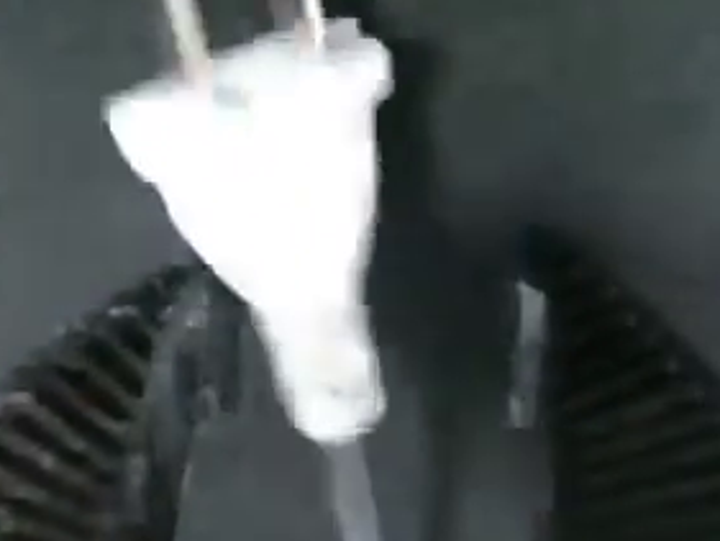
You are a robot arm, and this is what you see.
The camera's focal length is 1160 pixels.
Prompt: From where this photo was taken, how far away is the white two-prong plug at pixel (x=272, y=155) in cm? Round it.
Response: 10 centimeters

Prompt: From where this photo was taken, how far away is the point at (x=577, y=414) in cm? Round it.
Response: 10 centimeters

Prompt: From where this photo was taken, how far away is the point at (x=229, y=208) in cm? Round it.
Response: 11 centimeters

